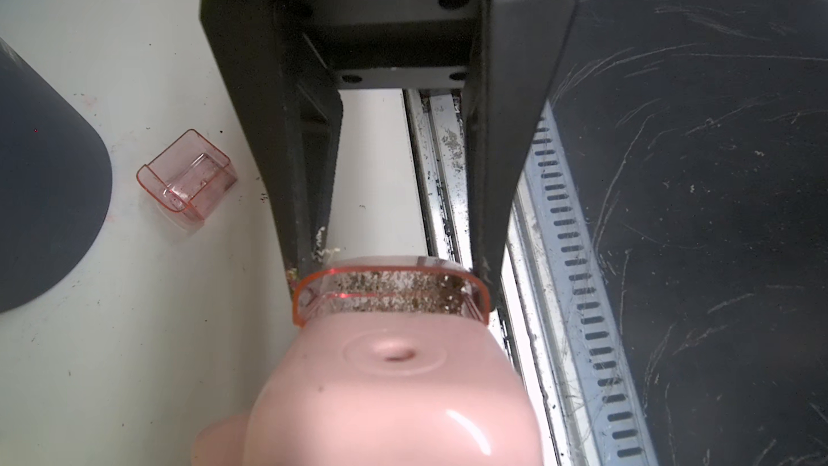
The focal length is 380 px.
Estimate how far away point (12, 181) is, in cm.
24.9
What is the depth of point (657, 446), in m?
0.27
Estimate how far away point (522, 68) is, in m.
0.09
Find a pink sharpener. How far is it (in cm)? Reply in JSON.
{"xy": [188, 176], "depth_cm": 34.4}
